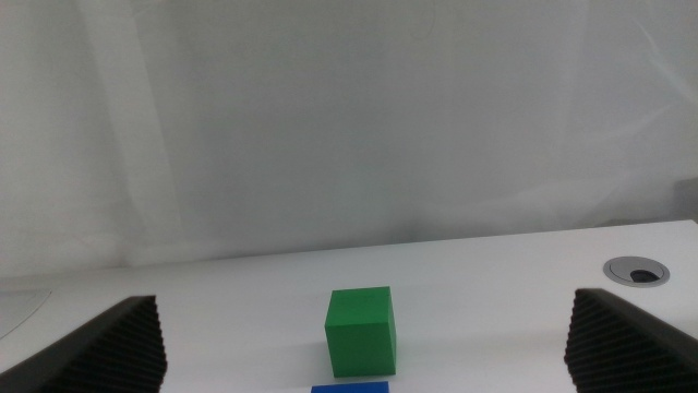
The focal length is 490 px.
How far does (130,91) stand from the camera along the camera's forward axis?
55.1cm

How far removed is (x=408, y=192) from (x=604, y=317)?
0.495 metres

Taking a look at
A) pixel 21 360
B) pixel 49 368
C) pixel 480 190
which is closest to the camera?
pixel 49 368

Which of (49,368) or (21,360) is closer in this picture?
(49,368)

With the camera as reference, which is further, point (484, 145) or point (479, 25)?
point (484, 145)

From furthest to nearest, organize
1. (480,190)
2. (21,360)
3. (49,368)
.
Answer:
(480,190)
(21,360)
(49,368)

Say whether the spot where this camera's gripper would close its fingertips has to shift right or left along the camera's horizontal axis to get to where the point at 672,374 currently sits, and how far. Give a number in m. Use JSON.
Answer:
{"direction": "right", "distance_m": 0.049}

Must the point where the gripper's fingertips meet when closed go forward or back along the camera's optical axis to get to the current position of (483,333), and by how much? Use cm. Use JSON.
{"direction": "forward", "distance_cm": 30.4}

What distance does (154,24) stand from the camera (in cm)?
52.1

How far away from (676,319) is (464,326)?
17.2cm

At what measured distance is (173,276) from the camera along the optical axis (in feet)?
2.004

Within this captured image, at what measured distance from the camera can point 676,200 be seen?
1.973ft

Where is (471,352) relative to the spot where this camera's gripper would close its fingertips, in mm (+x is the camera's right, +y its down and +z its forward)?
(98, 92, 284)

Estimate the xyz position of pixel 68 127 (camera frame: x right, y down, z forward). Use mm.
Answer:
(-317, -83, 574)

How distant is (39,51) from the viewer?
0.537 meters

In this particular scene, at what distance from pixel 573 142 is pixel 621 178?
3.12 inches

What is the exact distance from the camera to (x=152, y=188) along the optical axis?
0.599 meters

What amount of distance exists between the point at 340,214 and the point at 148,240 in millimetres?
248

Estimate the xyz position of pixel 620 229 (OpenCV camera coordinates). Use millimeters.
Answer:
(319, 35, 567)

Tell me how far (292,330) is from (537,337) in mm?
216

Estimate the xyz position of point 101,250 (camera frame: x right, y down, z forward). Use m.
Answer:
(-0.311, 0.067, 0.643)

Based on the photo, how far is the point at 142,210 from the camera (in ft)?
2.010

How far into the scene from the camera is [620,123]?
565 millimetres

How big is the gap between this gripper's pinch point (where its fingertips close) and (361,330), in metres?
0.262

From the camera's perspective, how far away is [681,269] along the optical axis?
47.5 centimetres

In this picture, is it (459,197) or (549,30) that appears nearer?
(549,30)

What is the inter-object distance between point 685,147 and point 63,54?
710mm
